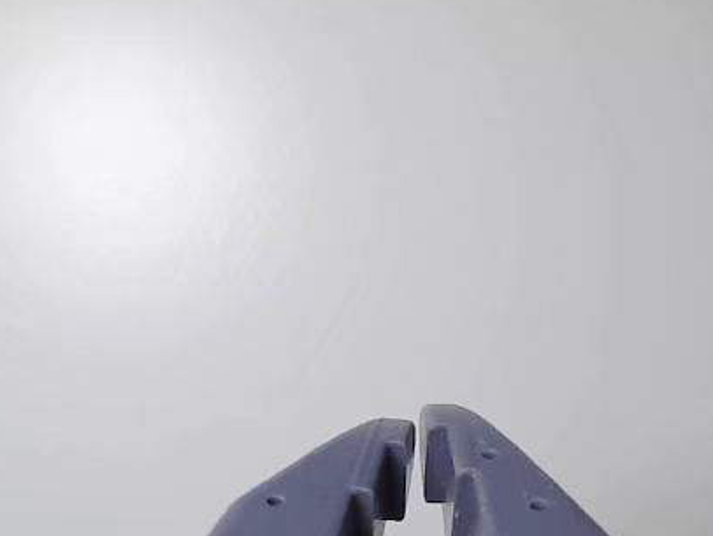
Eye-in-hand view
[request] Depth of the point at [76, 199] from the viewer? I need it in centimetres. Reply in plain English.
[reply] The point at [76, 199] has a depth from the camera of 30.1 cm.
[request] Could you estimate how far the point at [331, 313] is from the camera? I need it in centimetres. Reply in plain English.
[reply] The distance between the lens and the point at [331, 313] is 30.1 cm.
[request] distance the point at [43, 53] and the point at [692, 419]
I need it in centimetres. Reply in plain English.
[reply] The distance separating the point at [43, 53] and the point at [692, 419] is roughly 25.1 cm.
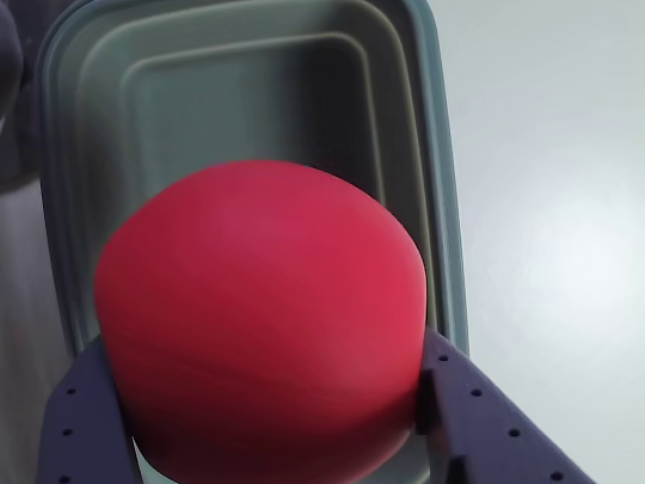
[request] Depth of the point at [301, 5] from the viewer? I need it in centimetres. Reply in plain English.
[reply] The point at [301, 5] has a depth from the camera of 19.4 cm.
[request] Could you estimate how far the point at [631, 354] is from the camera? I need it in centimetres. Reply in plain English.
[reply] The distance between the lens and the point at [631, 354] is 24.5 cm.
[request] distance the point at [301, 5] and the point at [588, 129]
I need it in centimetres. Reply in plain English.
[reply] The distance separating the point at [301, 5] and the point at [588, 129] is roughly 12.8 cm.
